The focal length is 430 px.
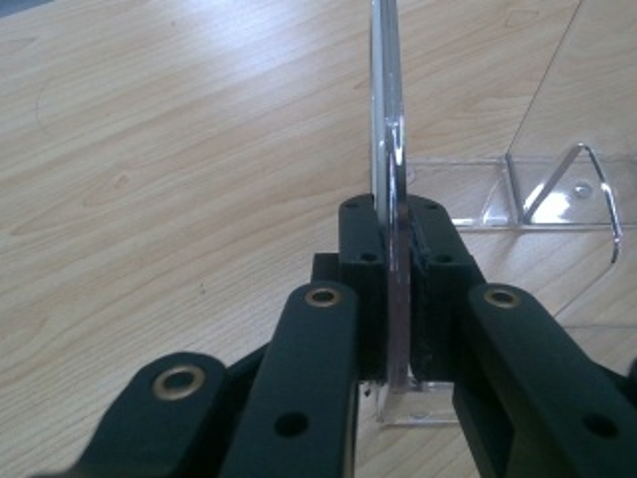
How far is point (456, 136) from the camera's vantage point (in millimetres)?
255

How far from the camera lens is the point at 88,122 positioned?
289mm

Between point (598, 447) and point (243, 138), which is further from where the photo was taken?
point (243, 138)

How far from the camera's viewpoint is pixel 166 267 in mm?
232

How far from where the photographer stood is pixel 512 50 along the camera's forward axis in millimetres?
286

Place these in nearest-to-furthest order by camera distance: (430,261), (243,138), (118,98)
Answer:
1. (430,261)
2. (243,138)
3. (118,98)

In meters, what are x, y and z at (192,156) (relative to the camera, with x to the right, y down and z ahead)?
(-0.075, -0.050, 0.267)

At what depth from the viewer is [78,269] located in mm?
237

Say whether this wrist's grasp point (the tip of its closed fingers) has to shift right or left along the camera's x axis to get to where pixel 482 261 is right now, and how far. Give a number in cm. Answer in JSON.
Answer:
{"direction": "right", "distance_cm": 6.4}

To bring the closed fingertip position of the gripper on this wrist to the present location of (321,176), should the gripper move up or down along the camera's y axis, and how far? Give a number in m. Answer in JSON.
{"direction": "up", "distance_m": 0.038}

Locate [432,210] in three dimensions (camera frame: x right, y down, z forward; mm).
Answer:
(29, -7, 108)

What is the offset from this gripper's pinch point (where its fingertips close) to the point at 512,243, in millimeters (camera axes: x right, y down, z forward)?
(81, 1, 108)

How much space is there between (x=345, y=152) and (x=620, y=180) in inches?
6.20

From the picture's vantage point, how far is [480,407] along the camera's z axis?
72mm

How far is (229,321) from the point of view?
0.704ft

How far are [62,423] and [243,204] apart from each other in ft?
0.431

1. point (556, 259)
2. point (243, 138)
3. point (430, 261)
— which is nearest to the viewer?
point (430, 261)

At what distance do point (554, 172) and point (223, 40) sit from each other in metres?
0.241

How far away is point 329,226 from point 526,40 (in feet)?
0.659

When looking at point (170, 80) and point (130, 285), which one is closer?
point (130, 285)

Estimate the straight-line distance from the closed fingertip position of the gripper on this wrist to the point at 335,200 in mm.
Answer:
135

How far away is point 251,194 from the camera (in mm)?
249

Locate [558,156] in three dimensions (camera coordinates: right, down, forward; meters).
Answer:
(0.141, -0.049, 0.240)

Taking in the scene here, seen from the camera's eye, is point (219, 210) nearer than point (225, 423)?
No

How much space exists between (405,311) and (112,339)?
17.9 cm

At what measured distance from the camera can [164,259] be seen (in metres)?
0.235

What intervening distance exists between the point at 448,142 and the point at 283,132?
10.1cm
